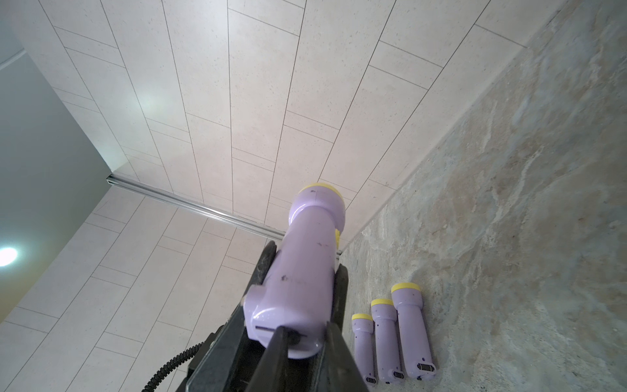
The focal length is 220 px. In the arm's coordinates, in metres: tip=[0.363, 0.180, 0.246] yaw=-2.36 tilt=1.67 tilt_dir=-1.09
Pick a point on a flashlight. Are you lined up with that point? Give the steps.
Flashlight: at (305, 265)
Where the gripper would land if lowered vertically: (304, 333)
Gap right in the image: about 0.019 m
Gap up in the image: about 0.023 m
Image right, in the arm's axes = (cos(yaw), sin(yaw)) = (cos(-2.36), sin(-2.36)) = (-0.710, -0.704)
Image up, in the arm's axes = (-sin(yaw), cos(yaw)) = (0.704, -0.710)
Move = gap right * image right + gap up * image up = 0.019 * (-0.710, -0.704) + 0.023 * (0.704, -0.710) = (0.003, -0.030) m
Goal = tip + move = (0.363, 0.180) + (0.003, -0.030) = (0.366, 0.150) m
Length of the move = sqrt(0.003^2 + (-0.030)^2) = 0.030 m
Lined up (within 0.02 m)? 0.030 >= 0.02, so no
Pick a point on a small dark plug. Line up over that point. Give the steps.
Small dark plug: at (294, 338)
Where the gripper would land if lowered vertically: (304, 333)
Gap right in the image: about -0.006 m
Gap up in the image: about 0.004 m
Image right, in the arm's axes = (cos(yaw), sin(yaw)) = (cos(-2.36), sin(-2.36)) = (-0.710, -0.704)
Image up, in the arm's axes = (-sin(yaw), cos(yaw)) = (0.704, -0.710)
Move = gap right * image right + gap up * image up = -0.006 * (-0.710, -0.704) + 0.004 * (0.704, -0.710) = (0.007, 0.001) m
Goal = tip + move = (0.363, 0.180) + (0.007, 0.001) = (0.370, 0.181) m
Length of the move = sqrt(0.007^2 + 0.001^2) = 0.007 m
Lined up before the move (within 0.02 m)? 0.007 < 0.02, so yes
